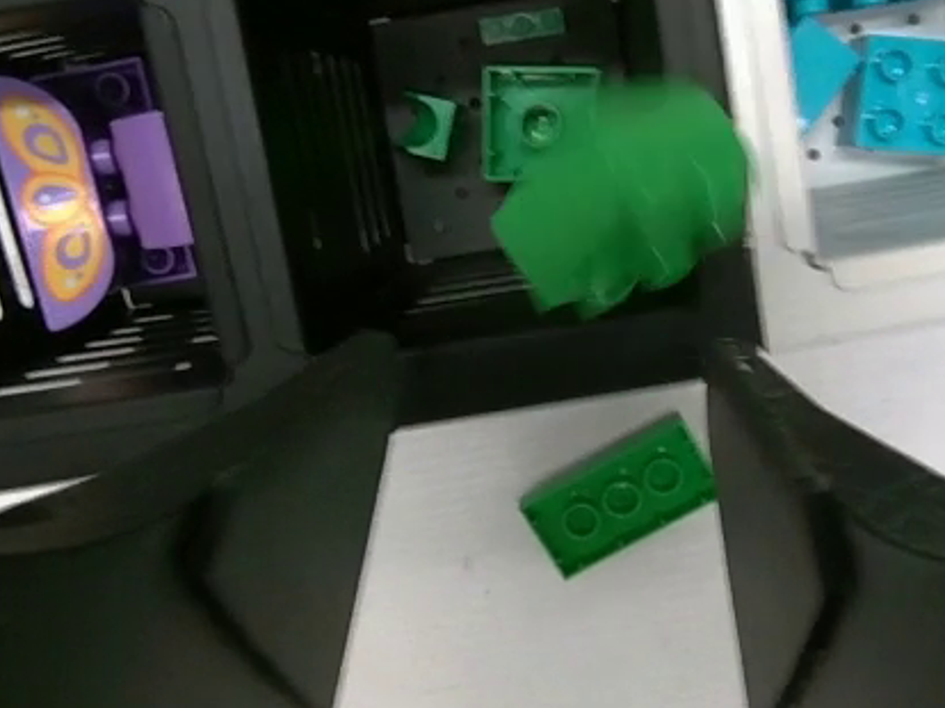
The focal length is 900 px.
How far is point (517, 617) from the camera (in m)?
0.325
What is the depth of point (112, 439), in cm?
17.5
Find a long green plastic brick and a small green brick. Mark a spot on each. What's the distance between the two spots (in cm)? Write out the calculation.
Long green plastic brick: at (649, 480), depth ≈ 30.8 cm
Small green brick: at (528, 23), depth ≈ 26.4 cm
Difference across the image ≈ 15.1 cm
Depth difference = 30.8 − 26.4 = 4.4 cm
Total distance = √(difference across the image² + depth difference²) = √(15.1² + 4.4²) = 15.7 cm
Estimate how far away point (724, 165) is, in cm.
16.1
